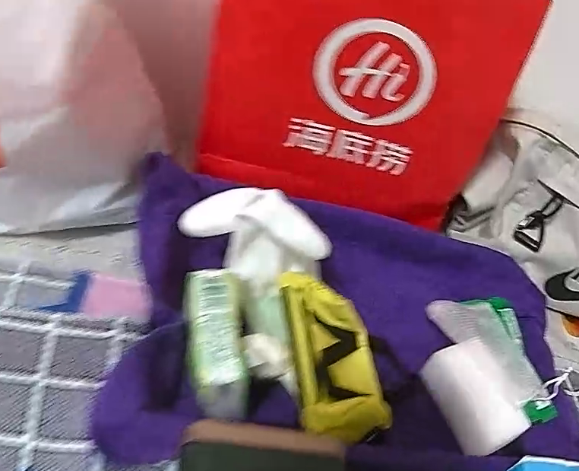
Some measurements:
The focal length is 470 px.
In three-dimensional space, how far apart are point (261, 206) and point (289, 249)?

4.1 centimeters

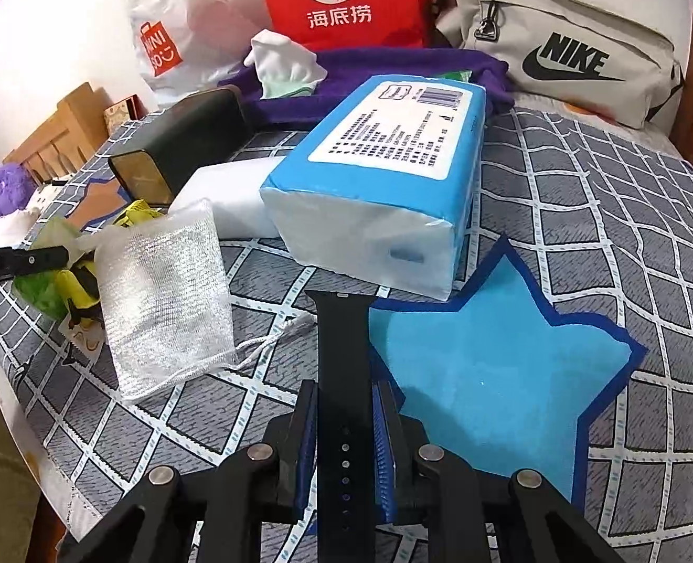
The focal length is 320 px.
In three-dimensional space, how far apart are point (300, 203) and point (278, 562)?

15.0 centimeters

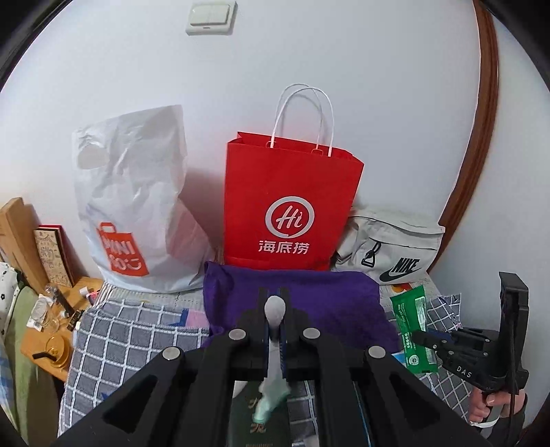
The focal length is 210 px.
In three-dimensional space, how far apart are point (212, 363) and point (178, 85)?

43.5 centimeters

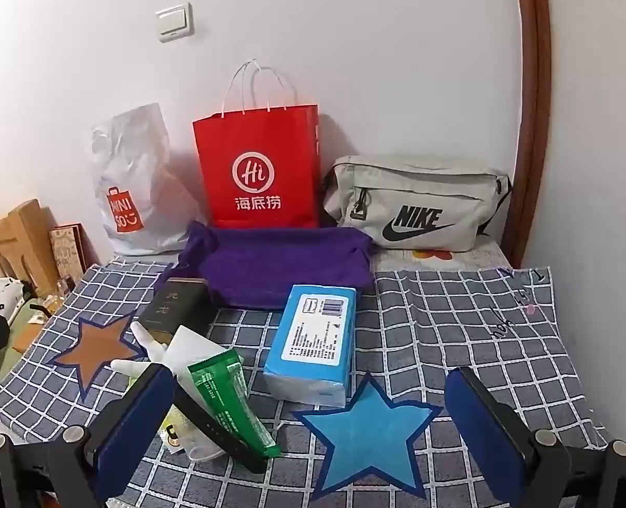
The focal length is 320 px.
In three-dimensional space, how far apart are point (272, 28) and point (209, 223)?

46.2 centimeters

